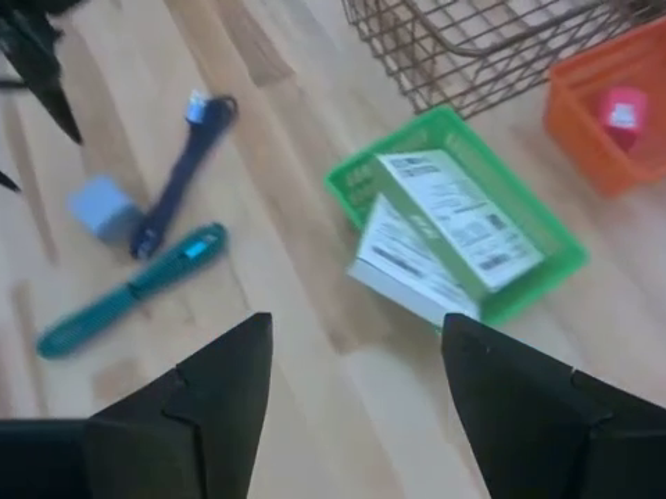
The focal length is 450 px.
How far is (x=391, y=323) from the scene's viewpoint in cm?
33.5

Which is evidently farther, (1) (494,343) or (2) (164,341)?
(2) (164,341)

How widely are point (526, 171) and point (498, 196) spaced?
73mm

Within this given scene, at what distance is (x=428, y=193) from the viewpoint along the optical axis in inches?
12.14

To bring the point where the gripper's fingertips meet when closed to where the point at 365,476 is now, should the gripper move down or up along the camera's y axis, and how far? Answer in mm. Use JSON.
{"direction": "down", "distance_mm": 130}

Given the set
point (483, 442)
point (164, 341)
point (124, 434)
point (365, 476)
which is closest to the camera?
point (124, 434)

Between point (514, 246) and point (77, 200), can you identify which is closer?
point (514, 246)

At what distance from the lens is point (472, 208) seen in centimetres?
31.9

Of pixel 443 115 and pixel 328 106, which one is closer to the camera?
pixel 443 115

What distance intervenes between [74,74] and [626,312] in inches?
20.95

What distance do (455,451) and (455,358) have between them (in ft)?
0.770

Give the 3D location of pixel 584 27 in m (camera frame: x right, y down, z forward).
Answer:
(0.240, -0.212, 0.438)

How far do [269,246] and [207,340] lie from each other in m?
0.087

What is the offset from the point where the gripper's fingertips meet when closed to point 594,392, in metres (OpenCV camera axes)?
(0.032, 0.002, -0.041)

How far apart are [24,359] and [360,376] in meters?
0.254

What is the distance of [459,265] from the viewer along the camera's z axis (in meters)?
0.277

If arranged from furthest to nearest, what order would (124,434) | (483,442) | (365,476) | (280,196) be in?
(280,196) > (365,476) > (483,442) > (124,434)

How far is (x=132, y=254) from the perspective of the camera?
0.358m

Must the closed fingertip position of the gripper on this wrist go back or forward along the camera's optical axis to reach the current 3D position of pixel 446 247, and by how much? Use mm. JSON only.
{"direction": "forward", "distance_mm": 172}

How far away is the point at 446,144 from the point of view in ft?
1.136

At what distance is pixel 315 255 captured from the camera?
1.175 feet

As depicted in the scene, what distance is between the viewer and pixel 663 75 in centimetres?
39.4

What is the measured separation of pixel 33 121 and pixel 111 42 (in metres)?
0.114

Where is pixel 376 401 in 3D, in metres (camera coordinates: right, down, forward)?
(0.030, 0.105, 0.315)

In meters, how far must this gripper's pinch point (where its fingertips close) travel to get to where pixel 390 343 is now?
0.229

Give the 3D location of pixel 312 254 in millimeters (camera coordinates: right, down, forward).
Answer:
(-16, 4, 359)

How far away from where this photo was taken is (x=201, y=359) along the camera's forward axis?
0.257ft
